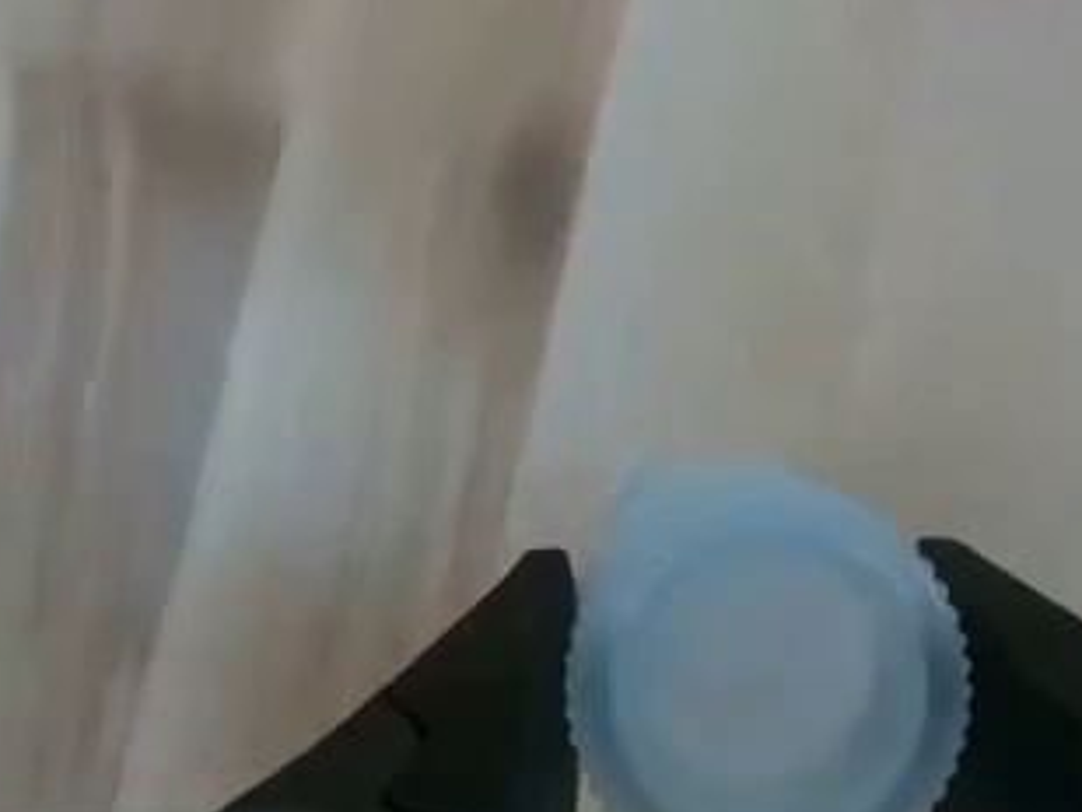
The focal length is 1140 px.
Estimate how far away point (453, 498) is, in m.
0.162
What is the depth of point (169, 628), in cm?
15.9
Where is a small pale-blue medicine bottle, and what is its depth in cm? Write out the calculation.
Position in the image: (761, 666)
Opposite edges: (573, 648), (966, 714)
Size in pixels = √((966 − 573)² + (714 − 648)²) = 399 px
Real size ≈ 3.0 cm
Depth = focal length × real size / size in pixels = 1140 × 3.0 / 399 = 8.6 cm
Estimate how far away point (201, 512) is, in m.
0.160
